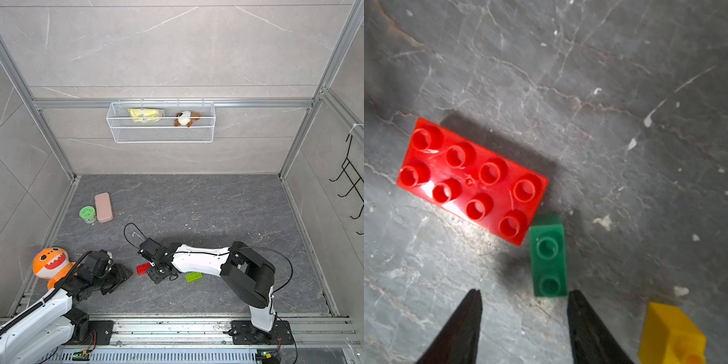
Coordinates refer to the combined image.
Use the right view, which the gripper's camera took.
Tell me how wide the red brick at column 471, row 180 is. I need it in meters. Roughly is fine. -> About 0.03m.
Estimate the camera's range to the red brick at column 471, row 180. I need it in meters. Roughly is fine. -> About 0.09m.
